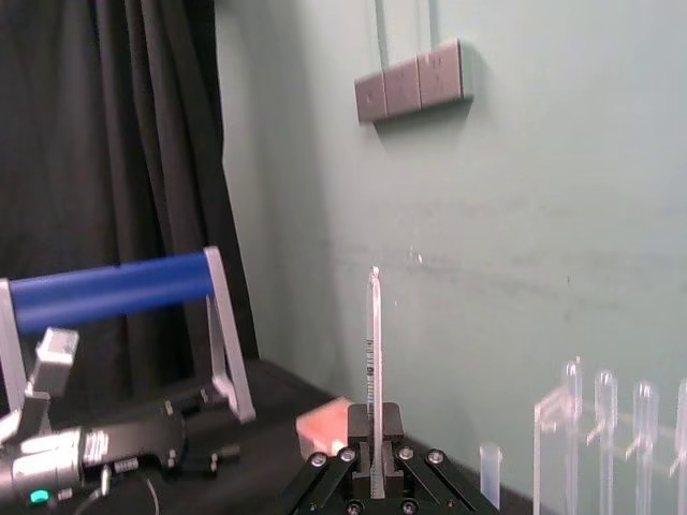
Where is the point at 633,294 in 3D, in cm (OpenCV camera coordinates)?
(39.6, 4.2, 58.0)

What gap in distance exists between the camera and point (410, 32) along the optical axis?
781 mm

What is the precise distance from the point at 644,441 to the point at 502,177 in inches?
19.72

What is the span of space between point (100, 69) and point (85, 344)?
28.25 inches

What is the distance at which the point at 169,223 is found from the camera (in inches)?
41.00

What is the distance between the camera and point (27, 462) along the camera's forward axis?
38.4 cm

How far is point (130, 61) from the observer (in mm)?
1026

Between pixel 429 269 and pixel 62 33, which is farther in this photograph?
pixel 62 33

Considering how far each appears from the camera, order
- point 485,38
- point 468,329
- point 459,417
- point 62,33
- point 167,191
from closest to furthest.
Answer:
point 485,38
point 468,329
point 459,417
point 167,191
point 62,33

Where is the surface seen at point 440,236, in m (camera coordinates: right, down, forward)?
(0.180, -0.054, 0.822)

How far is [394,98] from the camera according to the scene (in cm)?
80.0

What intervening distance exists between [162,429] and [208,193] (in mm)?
647

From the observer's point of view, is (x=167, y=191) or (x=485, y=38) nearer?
(x=485, y=38)

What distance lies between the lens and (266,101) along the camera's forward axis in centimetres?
120.1

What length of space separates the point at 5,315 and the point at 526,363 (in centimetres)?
77.8

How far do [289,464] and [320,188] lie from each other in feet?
2.293

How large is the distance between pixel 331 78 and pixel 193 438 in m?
0.797

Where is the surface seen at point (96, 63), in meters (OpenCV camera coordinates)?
(-0.647, -0.517, 1.077)

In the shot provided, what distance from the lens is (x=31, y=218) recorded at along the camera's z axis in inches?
43.45

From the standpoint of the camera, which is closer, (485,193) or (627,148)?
(627,148)

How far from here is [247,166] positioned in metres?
1.368

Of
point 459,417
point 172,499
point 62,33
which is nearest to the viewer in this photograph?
point 172,499

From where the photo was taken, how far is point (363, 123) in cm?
92.2
